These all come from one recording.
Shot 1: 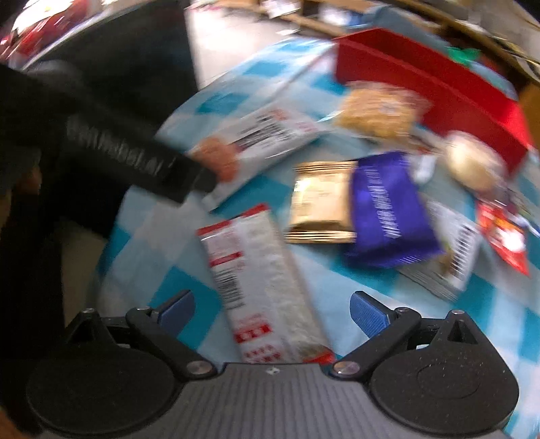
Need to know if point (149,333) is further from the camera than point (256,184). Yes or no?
no
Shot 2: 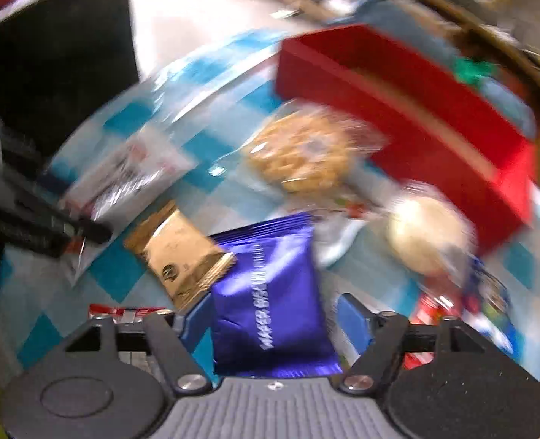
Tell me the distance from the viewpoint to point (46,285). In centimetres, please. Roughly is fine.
19
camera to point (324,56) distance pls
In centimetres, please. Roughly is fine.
31
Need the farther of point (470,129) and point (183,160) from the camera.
point (470,129)
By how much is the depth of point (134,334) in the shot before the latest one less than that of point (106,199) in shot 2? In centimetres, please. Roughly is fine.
14
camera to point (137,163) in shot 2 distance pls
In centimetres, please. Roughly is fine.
23
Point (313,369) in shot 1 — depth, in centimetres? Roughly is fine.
6
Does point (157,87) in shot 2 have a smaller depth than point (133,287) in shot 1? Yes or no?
no
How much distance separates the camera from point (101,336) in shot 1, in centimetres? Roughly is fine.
6
